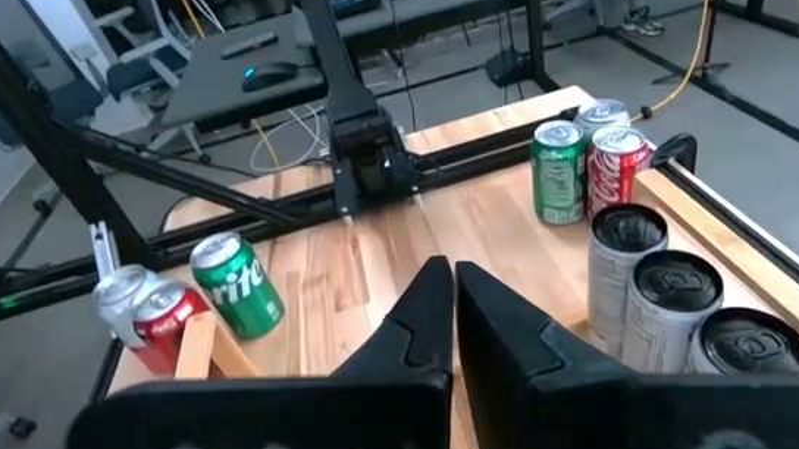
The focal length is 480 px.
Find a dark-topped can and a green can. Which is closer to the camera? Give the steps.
Dark-topped can: pixel (746, 342), depth ≈ 27.0 cm
Green can: pixel (226, 267), depth ≈ 49.0 cm
Compare the depths: 27.0 < 49.0
Closer to the camera: dark-topped can
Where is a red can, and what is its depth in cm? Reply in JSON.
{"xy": [619, 156], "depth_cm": 50.0}
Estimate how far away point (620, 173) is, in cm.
50.6
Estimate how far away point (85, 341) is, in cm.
181.1
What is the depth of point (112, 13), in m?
2.939
